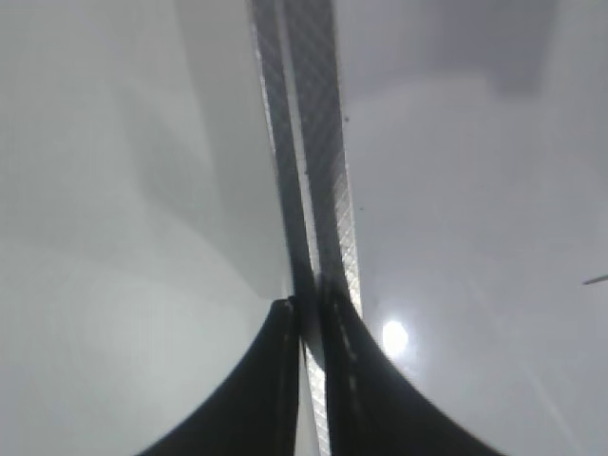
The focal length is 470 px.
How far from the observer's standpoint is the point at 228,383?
8.0cm

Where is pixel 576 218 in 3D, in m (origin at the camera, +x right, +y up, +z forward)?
(0.068, -0.002, 0.118)

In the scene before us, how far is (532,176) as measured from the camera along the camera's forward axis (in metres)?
0.11

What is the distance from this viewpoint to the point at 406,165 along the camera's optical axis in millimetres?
111

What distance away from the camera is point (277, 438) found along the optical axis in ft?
0.21

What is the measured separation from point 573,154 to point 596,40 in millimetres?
25

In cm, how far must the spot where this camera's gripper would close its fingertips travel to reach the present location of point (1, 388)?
9.2

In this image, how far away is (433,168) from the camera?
0.11m

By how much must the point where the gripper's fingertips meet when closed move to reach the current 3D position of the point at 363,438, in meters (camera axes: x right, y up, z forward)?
(0.005, 0.004, -0.055)

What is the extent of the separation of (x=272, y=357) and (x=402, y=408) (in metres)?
0.03

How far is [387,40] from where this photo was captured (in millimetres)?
100

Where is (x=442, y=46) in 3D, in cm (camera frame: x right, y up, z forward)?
(2.9, 3.5, 10.0)

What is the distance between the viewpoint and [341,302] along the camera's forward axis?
112 millimetres

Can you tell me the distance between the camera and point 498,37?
0.10 m

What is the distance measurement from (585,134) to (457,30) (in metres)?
0.04

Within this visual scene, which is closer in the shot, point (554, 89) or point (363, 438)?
point (363, 438)

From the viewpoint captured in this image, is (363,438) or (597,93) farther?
(597,93)

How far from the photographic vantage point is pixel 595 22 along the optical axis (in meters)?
0.10

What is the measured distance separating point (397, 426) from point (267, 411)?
1.9 cm

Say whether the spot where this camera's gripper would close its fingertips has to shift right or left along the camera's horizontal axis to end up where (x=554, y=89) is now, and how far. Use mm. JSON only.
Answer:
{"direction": "right", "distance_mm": 53}

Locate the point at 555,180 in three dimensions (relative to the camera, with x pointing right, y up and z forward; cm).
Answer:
(6.0, 0.8, 11.3)

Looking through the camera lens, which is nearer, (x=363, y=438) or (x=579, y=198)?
(x=363, y=438)

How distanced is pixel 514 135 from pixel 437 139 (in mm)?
18
